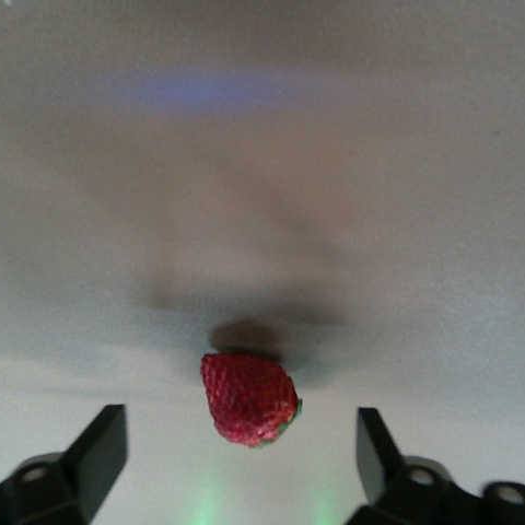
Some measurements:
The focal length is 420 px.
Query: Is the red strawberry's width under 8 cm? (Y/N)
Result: Y.
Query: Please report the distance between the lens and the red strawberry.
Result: 14.8 cm.
